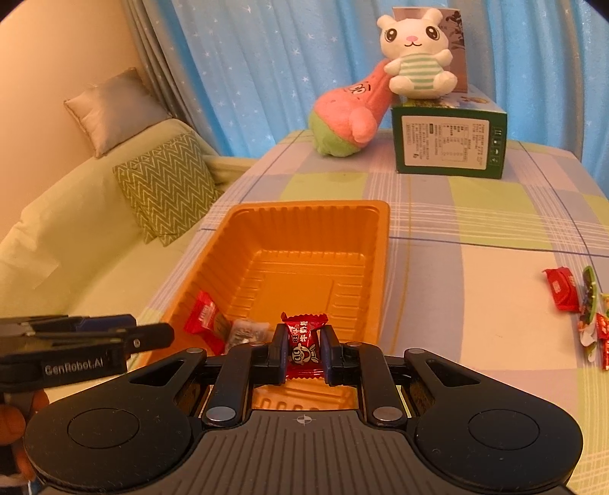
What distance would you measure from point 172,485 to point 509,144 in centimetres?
75.9

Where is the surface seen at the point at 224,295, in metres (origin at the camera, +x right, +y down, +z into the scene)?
(-0.098, 0.040, 0.345)

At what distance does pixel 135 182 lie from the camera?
38.49 inches

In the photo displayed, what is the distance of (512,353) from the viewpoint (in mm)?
220

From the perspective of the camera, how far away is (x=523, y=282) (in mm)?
269

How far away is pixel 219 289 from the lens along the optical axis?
0.340 meters

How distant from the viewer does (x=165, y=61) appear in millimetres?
1028

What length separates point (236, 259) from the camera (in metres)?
0.375

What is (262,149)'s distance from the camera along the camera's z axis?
125.4cm

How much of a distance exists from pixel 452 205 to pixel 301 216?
0.233 meters

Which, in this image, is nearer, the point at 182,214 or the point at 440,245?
the point at 440,245

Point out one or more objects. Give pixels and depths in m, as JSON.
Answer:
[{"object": "red wrapped candy", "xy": [304, 341], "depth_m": 0.132}]

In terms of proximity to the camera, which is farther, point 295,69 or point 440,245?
point 295,69

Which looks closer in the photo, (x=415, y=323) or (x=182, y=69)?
(x=415, y=323)

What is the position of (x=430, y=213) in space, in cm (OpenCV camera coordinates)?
(18.5, -7.4, 38.5)

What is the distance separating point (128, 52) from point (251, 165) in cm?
106.1

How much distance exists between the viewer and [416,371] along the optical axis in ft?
0.248

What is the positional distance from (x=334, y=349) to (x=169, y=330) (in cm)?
14.8
